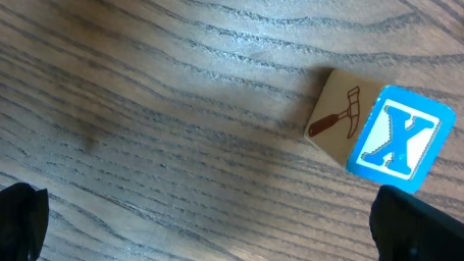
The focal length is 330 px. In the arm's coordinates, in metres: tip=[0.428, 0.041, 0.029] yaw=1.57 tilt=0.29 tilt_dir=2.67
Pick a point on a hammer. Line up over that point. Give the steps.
Hammer: pixel (325, 122)
Where the gripper would land: (182, 154)
Offset right in the image ≈ 0.052 m
Offset up in the image ≈ 0.015 m
Image right, in the arm's axes = (cos(yaw), sin(yaw)) = (cos(1.57), sin(1.57)) = (0.001, 1.000)
Image up, in the arm's axes = (-sin(yaw), cos(yaw)) = (-1.000, 0.001)
Move = offset right * image right + offset up * image up = 0.052 * (0.001, 1.000) + 0.015 * (-1.000, 0.001) = (-0.015, 0.052) m
Target = tip + move = (0.428, 0.041) + (-0.015, 0.052) = (0.413, 0.093) m
Length of the move = sqrt((-0.015)^2 + 0.052^2) = 0.054 m
Lined up before the move (within 0.02 m)? 0.054 >= 0.02, so no
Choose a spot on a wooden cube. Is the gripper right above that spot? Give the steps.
Wooden cube: pixel (377, 125)
Where the gripper would land: (182, 154)
Offset right in the image ≈ 0.059 m
Offset up in the image ≈ 0.019 m
Image right, in the arm's axes = (cos(yaw), sin(yaw)) = (cos(1.57), sin(1.57)) = (0.001, 1.000)
Image up, in the arm's axes = (-sin(yaw), cos(yaw)) = (-1.000, 0.001)
Move = offset right * image right + offset up * image up = 0.059 * (0.001, 1.000) + 0.019 * (-1.000, 0.001) = (-0.019, 0.059) m
Target = tip + move = (0.428, 0.041) + (-0.019, 0.059) = (0.409, 0.100) m
Length of the move = sqrt((-0.019)^2 + 0.059^2) = 0.062 m
Lined up (within 0.02 m)? 0.062 >= 0.02, so no
